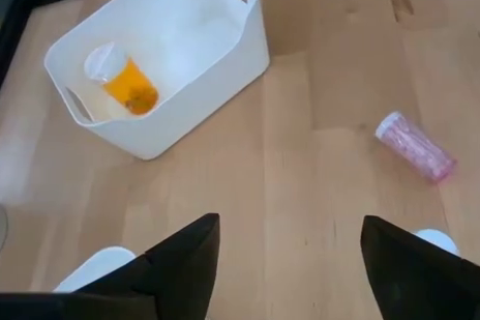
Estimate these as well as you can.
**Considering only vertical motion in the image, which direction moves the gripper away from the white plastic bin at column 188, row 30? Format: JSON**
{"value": "down"}

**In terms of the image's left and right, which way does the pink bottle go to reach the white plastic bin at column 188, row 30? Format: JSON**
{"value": "left"}

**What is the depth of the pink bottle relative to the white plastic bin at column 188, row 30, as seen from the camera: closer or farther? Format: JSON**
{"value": "closer"}

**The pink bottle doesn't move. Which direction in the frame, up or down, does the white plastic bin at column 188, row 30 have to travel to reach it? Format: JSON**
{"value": "down"}

